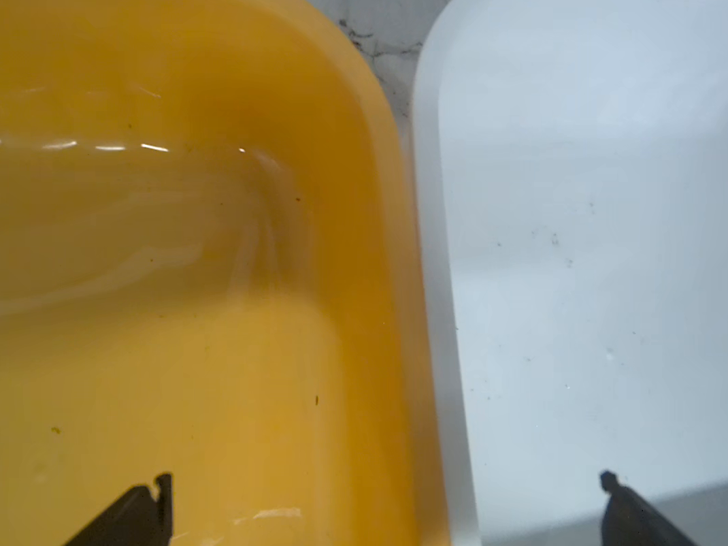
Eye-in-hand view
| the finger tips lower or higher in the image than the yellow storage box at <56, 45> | lower |
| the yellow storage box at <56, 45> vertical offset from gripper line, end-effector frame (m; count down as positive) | -0.078 |
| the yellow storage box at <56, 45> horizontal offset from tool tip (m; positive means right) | -0.088 |
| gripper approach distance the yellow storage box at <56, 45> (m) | 0.075 |
